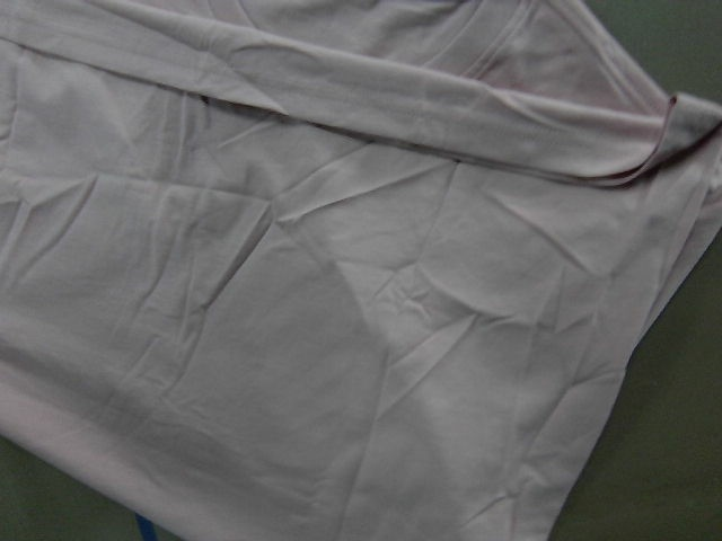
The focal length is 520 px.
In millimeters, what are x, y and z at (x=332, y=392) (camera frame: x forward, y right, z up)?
(292, -17, -69)

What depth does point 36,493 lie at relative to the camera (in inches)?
13.38

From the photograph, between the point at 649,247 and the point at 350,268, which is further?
the point at 350,268

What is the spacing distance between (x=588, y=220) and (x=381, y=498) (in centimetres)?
18.3

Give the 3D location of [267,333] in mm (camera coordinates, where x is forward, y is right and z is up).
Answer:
(298, -54, -37)

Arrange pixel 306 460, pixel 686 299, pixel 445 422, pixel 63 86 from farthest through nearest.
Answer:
pixel 63 86
pixel 306 460
pixel 445 422
pixel 686 299

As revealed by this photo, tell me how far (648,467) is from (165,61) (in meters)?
0.34

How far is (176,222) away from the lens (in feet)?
1.01

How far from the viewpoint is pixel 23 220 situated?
332mm

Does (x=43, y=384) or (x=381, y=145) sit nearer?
(x=381, y=145)

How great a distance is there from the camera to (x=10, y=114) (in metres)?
0.33

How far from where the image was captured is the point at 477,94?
26.3 cm

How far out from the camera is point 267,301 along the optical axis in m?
0.30

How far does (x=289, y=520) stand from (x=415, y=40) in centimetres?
27.5

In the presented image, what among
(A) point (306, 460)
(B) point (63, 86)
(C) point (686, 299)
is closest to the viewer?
(C) point (686, 299)

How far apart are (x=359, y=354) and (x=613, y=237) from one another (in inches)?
5.60

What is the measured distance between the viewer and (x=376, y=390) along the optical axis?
28.6cm

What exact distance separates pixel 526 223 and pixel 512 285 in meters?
0.03

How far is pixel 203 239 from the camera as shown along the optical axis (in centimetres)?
30.4

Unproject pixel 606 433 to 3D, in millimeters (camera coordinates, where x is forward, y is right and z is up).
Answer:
(258, 121, -82)

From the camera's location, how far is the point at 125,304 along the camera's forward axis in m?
0.32

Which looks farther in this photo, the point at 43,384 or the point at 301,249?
the point at 43,384

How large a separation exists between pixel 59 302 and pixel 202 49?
0.18 m
